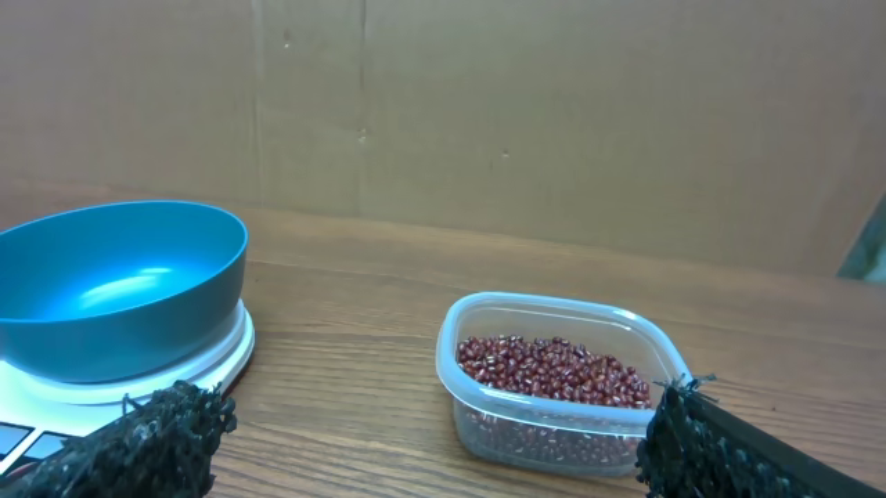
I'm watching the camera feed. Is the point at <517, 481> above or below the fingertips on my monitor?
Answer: Below
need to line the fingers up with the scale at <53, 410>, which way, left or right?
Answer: Left
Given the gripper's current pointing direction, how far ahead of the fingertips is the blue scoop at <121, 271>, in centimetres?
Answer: Roughly 24.9 cm
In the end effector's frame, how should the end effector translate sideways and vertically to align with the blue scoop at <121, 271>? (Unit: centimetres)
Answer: 26.1 cm left / 9.8 cm down
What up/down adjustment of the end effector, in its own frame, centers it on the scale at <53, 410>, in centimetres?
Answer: 13.2 cm down
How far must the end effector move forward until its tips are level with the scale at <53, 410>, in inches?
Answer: Roughly 5.2 in
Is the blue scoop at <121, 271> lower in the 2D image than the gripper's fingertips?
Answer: No
